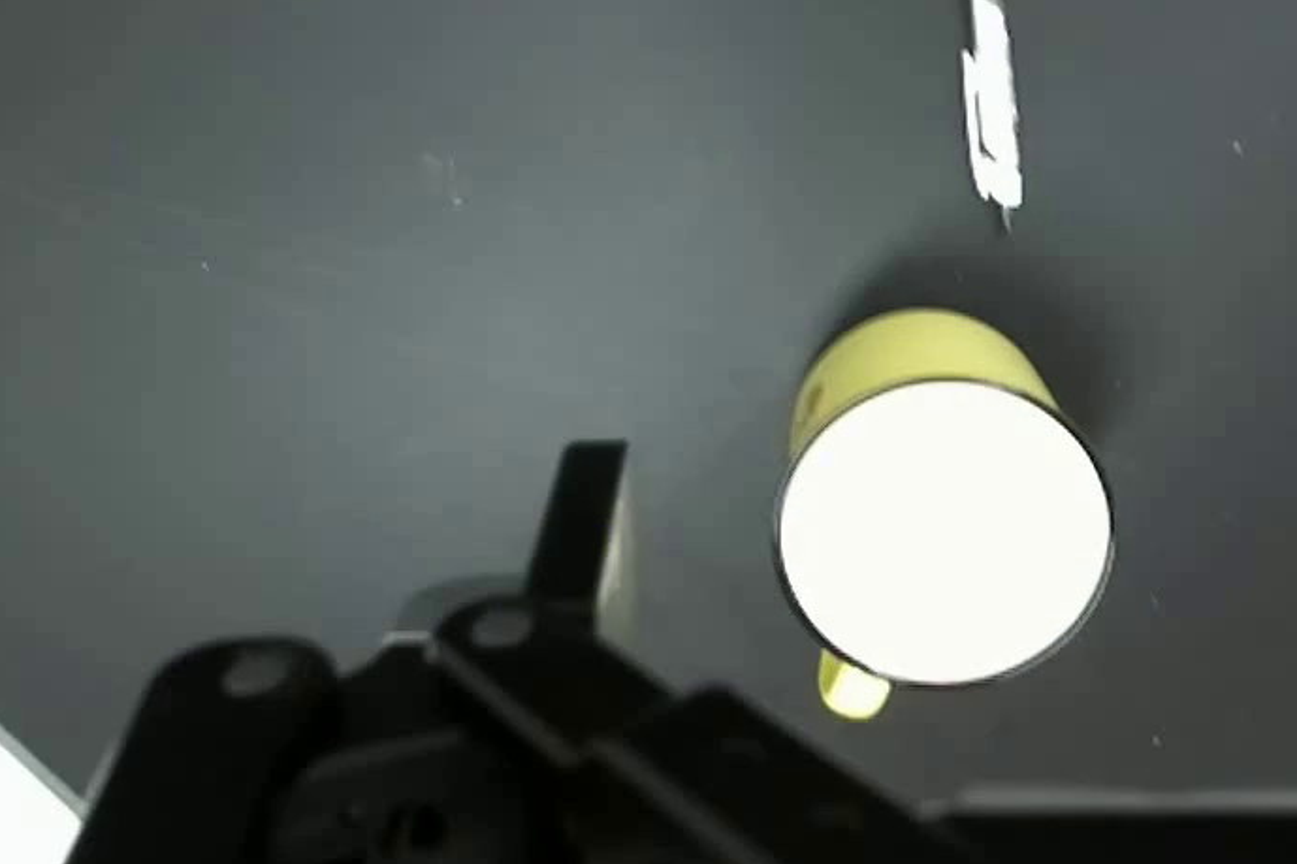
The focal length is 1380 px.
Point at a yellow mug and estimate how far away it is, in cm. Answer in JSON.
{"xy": [940, 497], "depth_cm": 38.6}
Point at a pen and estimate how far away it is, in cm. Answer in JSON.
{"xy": [991, 108], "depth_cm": 43.5}
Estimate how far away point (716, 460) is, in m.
0.482
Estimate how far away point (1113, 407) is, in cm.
47.1
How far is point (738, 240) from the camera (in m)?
0.458
